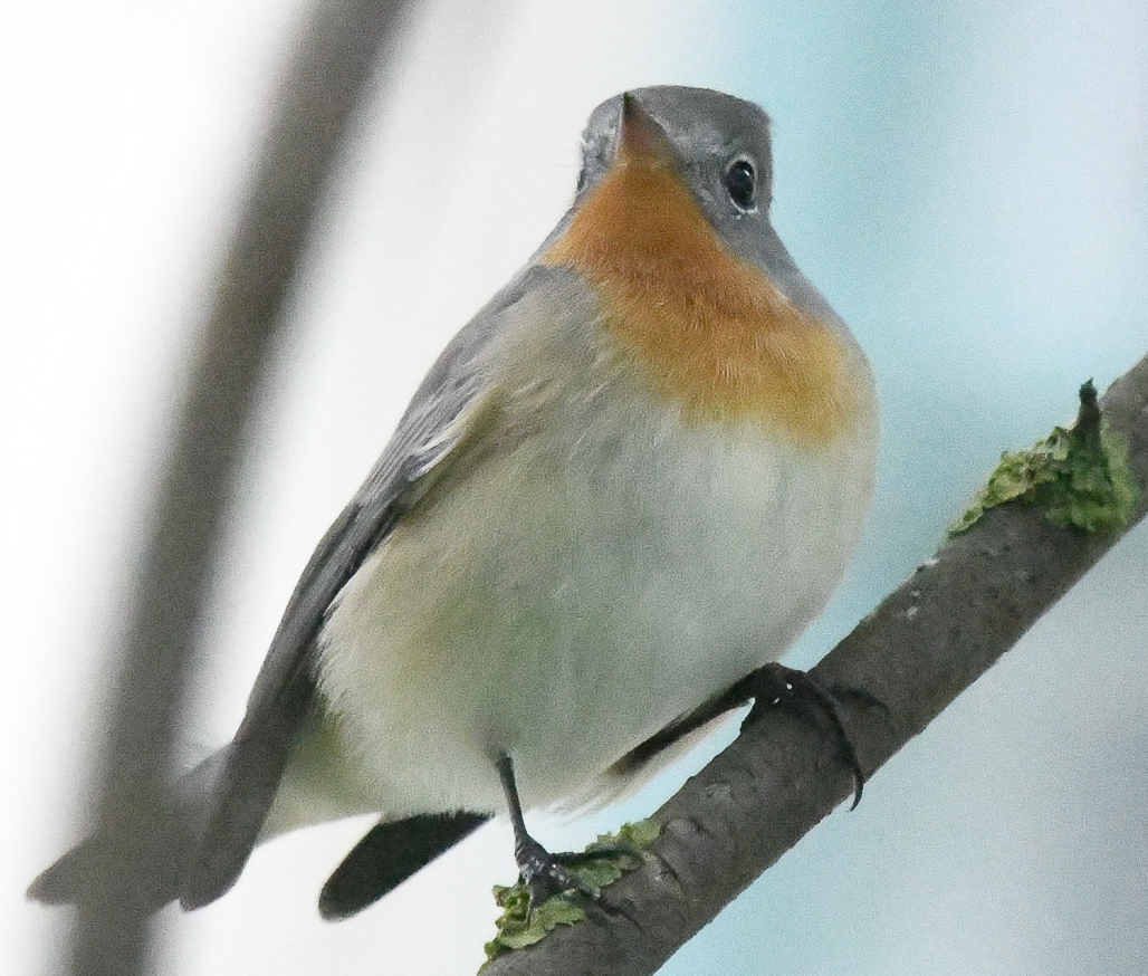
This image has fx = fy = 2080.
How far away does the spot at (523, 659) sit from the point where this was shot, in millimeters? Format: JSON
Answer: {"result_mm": 165}
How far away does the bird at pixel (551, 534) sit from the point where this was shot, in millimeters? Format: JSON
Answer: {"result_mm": 162}
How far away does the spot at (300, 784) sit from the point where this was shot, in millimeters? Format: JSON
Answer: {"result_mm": 188}
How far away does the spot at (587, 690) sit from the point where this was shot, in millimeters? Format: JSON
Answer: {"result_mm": 168}
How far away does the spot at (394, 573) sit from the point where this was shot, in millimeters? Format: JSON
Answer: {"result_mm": 170}
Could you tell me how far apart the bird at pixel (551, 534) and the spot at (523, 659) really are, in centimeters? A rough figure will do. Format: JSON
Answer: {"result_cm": 1}
